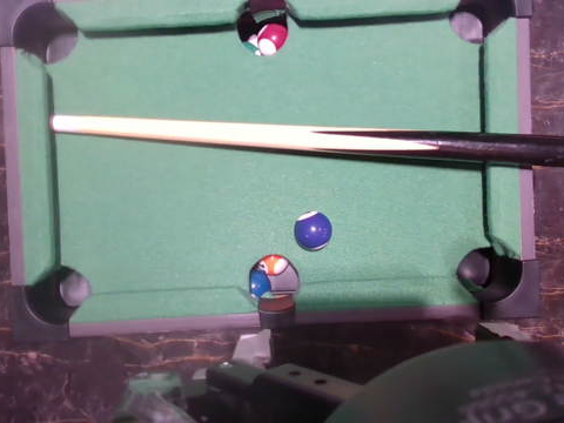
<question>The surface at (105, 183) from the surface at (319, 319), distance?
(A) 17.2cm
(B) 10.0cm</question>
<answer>(A) 17.2cm</answer>
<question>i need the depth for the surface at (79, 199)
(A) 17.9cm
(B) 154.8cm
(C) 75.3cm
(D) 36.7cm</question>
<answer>(D) 36.7cm</answer>
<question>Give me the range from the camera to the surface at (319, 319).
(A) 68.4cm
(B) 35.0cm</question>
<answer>(B) 35.0cm</answer>
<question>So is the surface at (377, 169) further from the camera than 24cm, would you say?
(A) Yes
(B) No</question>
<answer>(A) Yes</answer>
